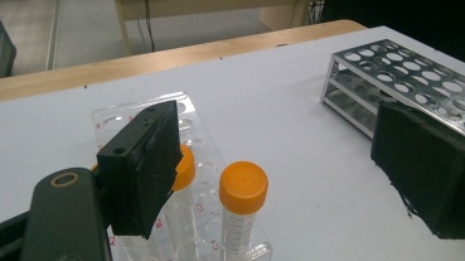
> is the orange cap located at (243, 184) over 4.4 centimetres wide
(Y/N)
N.
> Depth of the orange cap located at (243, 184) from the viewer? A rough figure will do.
11 centimetres.
